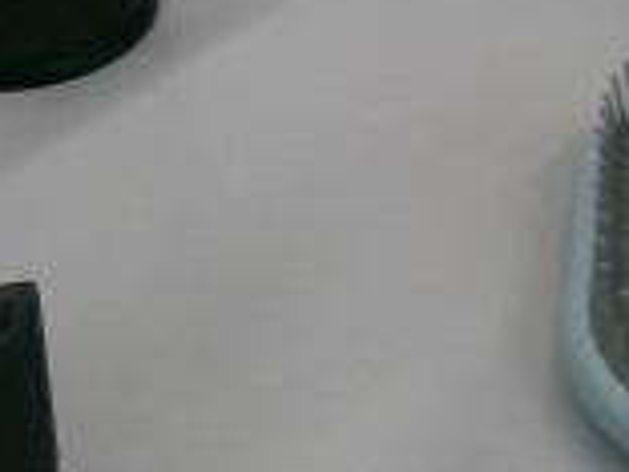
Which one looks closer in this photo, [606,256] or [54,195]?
[606,256]

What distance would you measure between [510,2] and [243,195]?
0.411ft

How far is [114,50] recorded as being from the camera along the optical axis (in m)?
0.281

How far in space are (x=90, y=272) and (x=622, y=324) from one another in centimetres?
12.7

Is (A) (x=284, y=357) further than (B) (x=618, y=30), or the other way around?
(B) (x=618, y=30)

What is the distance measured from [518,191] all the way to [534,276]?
30 mm

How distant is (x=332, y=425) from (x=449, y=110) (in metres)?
0.111

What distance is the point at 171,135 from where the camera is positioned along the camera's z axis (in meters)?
0.256

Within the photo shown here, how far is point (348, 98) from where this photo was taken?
0.264 metres

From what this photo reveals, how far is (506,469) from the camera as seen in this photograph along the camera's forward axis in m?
0.177

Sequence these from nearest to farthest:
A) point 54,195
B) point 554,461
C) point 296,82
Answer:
1. point 554,461
2. point 54,195
3. point 296,82

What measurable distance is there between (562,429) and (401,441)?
35 millimetres

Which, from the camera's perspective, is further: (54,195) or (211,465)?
(54,195)

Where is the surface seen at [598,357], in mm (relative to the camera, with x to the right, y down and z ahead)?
(60, 25, 180)

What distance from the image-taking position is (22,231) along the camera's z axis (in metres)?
0.232

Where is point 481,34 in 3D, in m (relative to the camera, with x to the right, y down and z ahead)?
(0.055, -0.065, 0.284)

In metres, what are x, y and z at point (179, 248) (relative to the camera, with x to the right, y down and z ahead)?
(-0.034, 0.003, 0.225)

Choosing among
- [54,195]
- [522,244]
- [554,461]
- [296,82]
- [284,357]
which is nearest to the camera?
[554,461]

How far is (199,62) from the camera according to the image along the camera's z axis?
28.0cm

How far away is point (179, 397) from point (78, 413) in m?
0.022

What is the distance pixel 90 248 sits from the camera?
0.226 metres

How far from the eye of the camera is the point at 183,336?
8.07 inches

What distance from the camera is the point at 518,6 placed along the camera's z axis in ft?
0.967
